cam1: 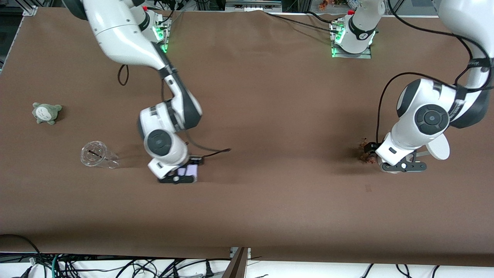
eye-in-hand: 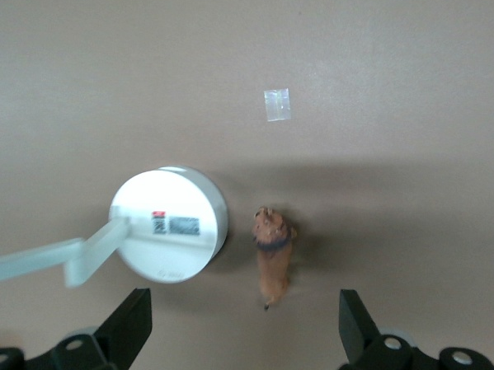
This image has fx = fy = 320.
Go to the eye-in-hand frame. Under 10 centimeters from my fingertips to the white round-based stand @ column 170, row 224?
No.
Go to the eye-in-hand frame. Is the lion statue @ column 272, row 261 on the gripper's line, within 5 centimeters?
Yes.
